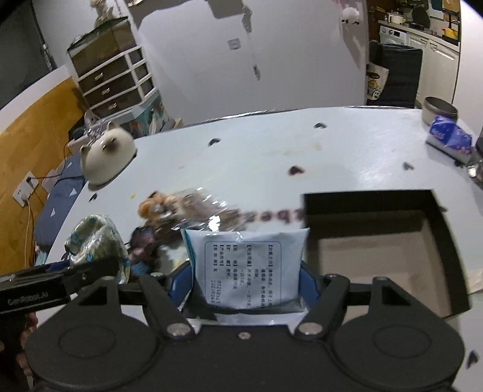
- What's the straight distance from the white labelled packet at pixel <244, 265> over to the white cat-shaped ornament at pixel <105, 154>?
(A) 216.3 cm
(B) 53.9 cm
(C) 108.0 cm
(D) 26.9 cm
- B
- What's the straight distance from the open black box at pixel <377, 202> over to the surface at <390, 96>?
(A) 119.3 cm
(B) 80.6 cm
- A
- What's the straight distance from the surface at <164, 63> over to the surface at <176, 92>?
(A) 125.5 cm
(B) 36.0 cm
(C) 67.2 cm
(D) 19.3 cm
- D
- What's the straight distance from the surface at <263, 151> over to the surface at <92, 57>?
(A) 199.0 cm
(B) 386.8 cm
(C) 102.4 cm
- C
- What's the straight distance from the surface at <230, 276> over to the surface at <269, 89>?
(A) 43.4 cm
(B) 188.5 cm
(C) 70.8 cm
(D) 115.5 cm
- D
- What's the depth of the white cat-shaped ornament at pixel <105, 154> in this frame?
(A) 48.6 cm
(B) 69.5 cm
- A
